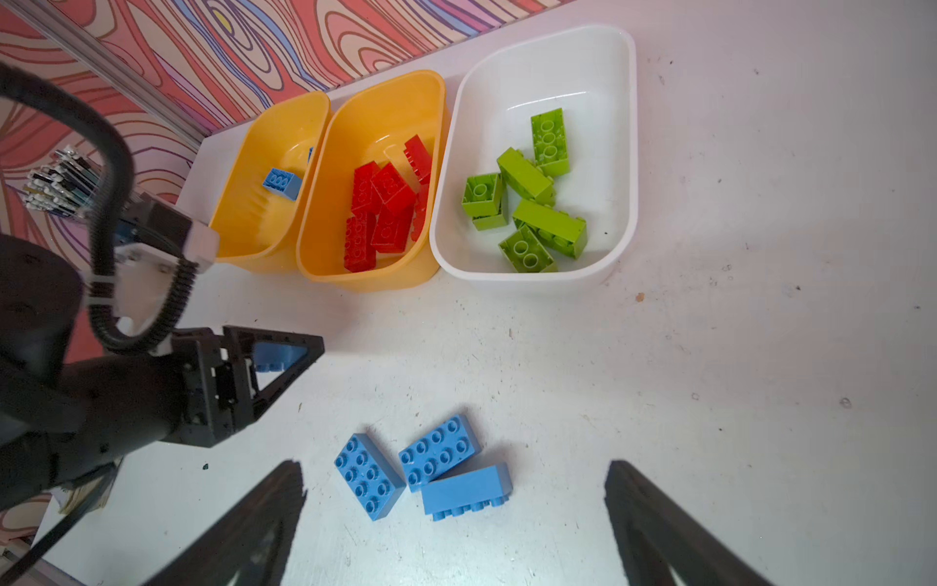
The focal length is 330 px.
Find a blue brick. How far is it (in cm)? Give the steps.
Location: (376, 483)
Endpoints: (346, 443), (392, 507)
Size in pixels = √((392 − 346)² + (507 − 443)²) = 79 px
Real size ≈ 6.5 cm
Distance = focal length × real size / size in pixels = 330 × 6.5 / 79 = 27.2 cm
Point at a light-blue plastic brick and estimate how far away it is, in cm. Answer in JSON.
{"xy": [470, 491], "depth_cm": 24.1}
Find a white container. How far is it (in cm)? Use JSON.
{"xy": [571, 70], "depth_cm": 34.1}
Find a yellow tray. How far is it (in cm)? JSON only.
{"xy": [258, 218], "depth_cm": 50.5}
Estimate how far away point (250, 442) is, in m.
0.375
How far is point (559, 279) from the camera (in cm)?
23.3
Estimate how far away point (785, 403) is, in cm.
21.5
